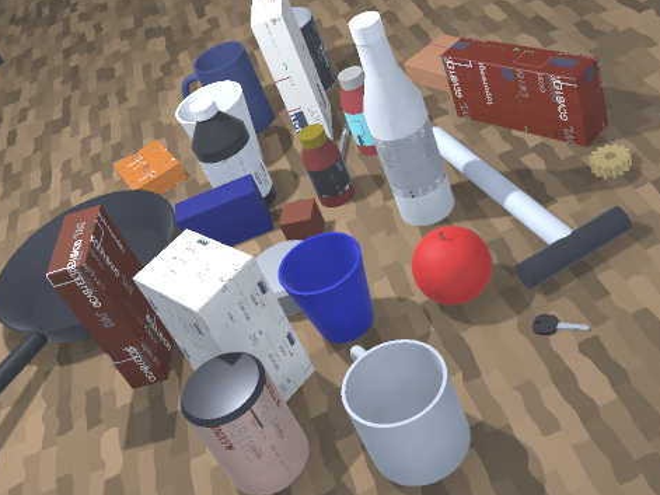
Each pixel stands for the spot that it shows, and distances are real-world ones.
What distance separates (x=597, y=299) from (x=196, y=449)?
1.273 ft

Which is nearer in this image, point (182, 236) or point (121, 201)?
point (182, 236)

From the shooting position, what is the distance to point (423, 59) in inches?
43.00

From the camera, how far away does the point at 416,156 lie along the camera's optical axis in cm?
83.6

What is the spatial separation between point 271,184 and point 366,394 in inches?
15.63

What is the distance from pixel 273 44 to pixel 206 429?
507mm

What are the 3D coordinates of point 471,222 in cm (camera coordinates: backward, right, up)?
(-87.3, 14.8, 2.6)

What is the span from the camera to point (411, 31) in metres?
1.220

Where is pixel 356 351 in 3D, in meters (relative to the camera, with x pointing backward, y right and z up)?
(-0.694, 0.022, -0.086)

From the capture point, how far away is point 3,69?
1679mm

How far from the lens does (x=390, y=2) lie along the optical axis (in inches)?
51.71

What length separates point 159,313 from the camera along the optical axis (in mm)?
755

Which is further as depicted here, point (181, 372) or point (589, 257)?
point (181, 372)

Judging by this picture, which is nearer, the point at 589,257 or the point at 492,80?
the point at 589,257

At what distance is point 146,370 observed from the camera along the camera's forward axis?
84.1 cm

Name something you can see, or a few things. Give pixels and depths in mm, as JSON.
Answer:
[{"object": "bottle", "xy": [401, 128], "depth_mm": 813}, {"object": "key", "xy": [552, 324], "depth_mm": 734}, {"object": "box", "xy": [223, 307], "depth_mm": 689}]

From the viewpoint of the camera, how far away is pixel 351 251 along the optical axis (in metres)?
0.799

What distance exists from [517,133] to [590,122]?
0.092m
